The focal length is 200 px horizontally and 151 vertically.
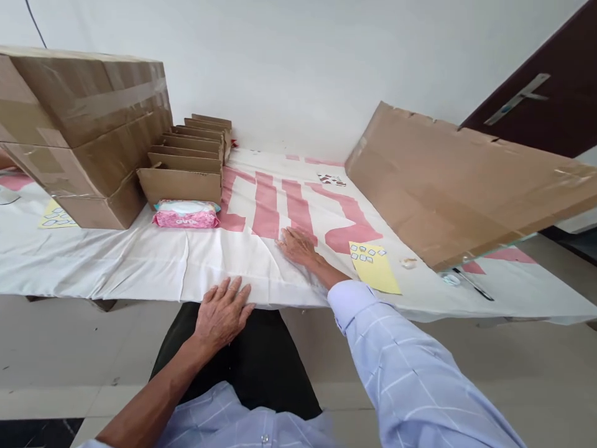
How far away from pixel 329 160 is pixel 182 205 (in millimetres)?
1045

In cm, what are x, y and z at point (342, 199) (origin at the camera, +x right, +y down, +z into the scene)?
(18.7, -14.0, 90.0)

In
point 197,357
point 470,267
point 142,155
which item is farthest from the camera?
point 470,267

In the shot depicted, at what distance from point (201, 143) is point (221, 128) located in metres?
0.246

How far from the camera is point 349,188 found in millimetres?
1013

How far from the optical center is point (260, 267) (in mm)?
505

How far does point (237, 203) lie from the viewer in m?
0.694

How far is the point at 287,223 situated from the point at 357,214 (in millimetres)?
314

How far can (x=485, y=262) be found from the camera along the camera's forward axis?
81.8cm

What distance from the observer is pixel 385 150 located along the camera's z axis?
0.829m

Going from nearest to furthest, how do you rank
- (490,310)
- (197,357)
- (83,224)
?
(197,357) → (83,224) → (490,310)

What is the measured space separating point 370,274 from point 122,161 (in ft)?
2.494

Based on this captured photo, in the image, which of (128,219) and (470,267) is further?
(470,267)

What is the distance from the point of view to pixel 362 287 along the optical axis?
40.3 cm

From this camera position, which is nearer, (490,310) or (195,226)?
(195,226)

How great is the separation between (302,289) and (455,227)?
1.631ft

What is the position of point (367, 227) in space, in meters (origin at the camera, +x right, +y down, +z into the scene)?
(0.250, 0.020, 0.780)

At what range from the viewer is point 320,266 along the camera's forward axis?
47.2 cm

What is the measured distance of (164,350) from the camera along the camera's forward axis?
0.402 m

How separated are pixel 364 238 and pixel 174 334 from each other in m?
0.660

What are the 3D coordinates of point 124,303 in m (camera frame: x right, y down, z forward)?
(-0.744, 0.457, 0.729)

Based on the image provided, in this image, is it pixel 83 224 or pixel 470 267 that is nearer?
pixel 83 224

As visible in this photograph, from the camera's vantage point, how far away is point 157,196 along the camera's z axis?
0.508 metres
